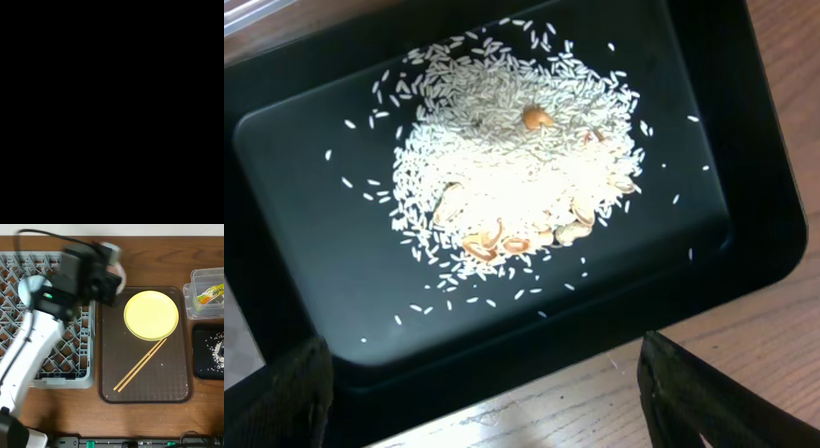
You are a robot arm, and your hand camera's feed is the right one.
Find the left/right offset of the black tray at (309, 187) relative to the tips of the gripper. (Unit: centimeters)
left by 9.2 centimeters
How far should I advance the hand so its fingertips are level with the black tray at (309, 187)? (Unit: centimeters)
13.3 centimeters
